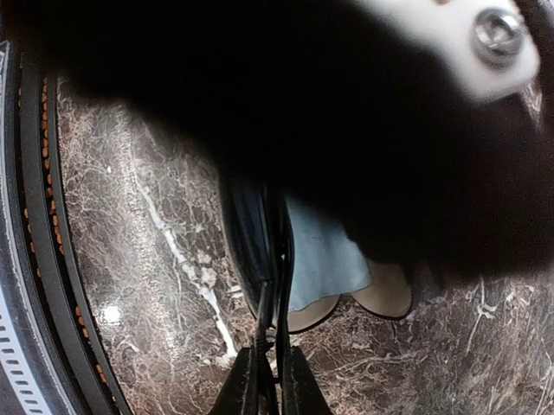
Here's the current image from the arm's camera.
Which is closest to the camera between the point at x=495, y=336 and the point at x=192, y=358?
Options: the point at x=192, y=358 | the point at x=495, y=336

the point at x=192, y=358

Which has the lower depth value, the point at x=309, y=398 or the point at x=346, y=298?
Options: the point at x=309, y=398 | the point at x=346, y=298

the point at x=309, y=398

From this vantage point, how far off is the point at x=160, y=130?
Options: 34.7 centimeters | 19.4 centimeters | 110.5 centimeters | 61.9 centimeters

19.4 centimeters

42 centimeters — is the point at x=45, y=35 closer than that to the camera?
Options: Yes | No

Yes

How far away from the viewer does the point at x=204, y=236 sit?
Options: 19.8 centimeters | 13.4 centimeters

19.8 centimeters

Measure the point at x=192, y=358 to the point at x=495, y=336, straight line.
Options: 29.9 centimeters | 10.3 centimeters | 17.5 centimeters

29.9 centimeters

